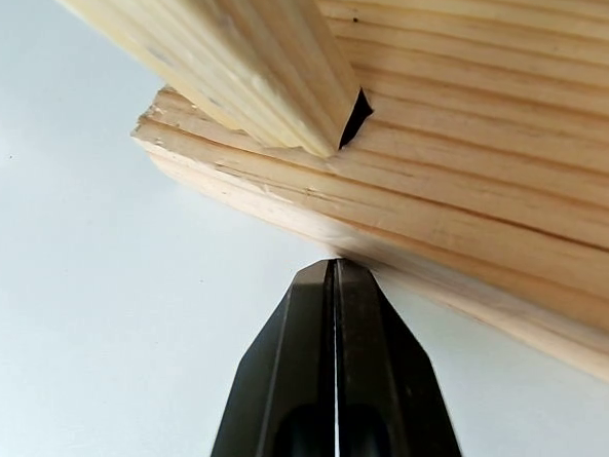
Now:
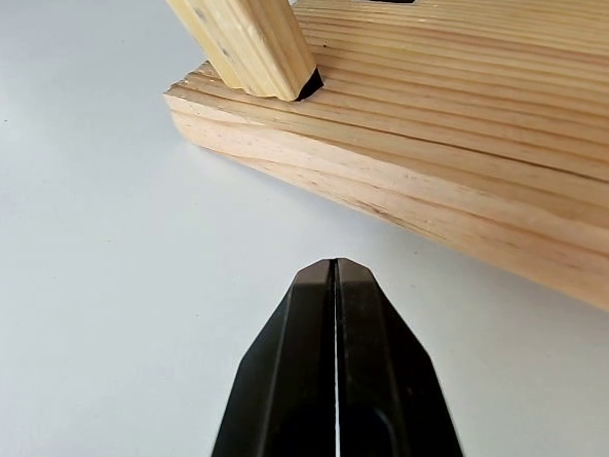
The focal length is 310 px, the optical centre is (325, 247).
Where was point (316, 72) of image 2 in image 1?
moved
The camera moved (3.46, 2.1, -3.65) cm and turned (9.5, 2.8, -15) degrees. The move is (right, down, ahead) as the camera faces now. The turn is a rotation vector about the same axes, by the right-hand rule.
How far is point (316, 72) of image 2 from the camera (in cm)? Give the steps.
Same point in image 1: it moved, so can't triangulate
Depth by eye ≈ 12.3 cm
